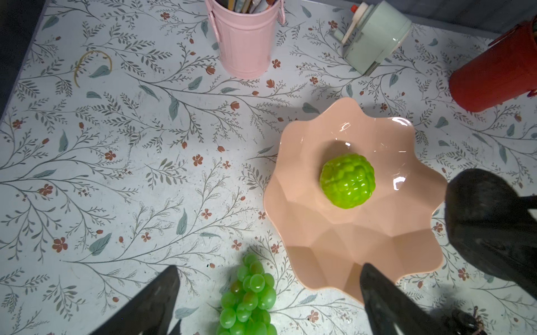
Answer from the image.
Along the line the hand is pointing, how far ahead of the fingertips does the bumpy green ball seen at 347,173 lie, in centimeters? Approximately 15.0 centimeters.
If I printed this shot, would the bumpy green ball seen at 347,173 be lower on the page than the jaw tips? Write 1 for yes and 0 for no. 0.
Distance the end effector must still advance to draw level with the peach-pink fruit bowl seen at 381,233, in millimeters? Something like 151 millimeters.
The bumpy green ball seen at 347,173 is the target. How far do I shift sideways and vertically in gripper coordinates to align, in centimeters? In the tool frame, pointing the fingers straight at the bumpy green ball seen at 347,173 calls for a shift of 10.4 centimeters right and 2.7 centimeters down.
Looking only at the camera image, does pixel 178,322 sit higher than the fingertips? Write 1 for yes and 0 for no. 0.
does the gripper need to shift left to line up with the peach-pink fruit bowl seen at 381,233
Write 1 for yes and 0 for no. 0
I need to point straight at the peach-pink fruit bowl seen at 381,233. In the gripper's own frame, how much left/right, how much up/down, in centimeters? To center the peach-pink fruit bowl seen at 381,233 on the tool axis, the gripper moves 17.4 centimeters right and 12.4 centimeters down.
